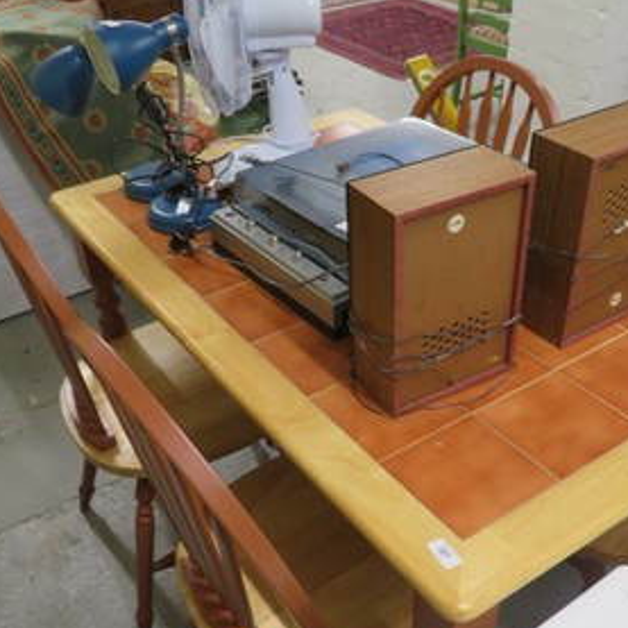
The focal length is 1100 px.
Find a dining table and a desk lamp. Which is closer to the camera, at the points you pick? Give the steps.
Dining table: at (481, 443), depth ~ 133.0 cm
Desk lamp: at (121, 75), depth ~ 162.5 cm
Comparison: 133.0 < 162.5
Closer: dining table
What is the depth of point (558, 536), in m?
1.227
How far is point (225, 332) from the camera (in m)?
1.517
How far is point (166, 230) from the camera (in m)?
1.740
